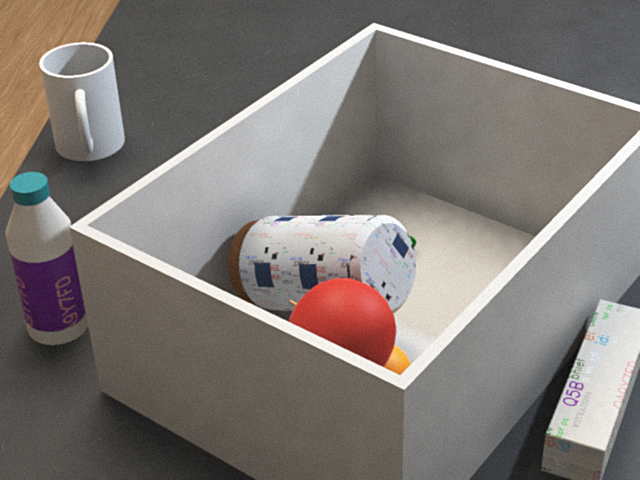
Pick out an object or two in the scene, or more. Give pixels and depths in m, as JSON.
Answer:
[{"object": "bottle", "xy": [44, 263], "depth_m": 0.985}]

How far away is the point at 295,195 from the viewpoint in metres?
1.12

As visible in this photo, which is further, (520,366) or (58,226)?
(58,226)

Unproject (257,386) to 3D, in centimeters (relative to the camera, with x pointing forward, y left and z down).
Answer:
(84.2, 4.4, 10.4)

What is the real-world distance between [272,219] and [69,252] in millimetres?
174

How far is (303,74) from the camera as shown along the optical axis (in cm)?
106.4

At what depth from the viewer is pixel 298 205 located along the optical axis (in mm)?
1127

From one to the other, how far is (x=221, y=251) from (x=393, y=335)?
23.1 centimetres

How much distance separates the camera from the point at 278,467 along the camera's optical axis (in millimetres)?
880

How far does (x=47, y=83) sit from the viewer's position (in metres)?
1.23

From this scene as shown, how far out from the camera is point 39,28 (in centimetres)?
327.4

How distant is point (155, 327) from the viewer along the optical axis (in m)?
0.89

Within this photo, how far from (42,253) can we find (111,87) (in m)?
0.32

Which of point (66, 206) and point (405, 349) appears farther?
point (66, 206)

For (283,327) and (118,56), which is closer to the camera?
(283,327)

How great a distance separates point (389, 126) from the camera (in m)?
1.18

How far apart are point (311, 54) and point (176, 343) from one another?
0.65 metres

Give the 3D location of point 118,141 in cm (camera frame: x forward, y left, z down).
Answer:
(128.4, 21.8, -10.7)
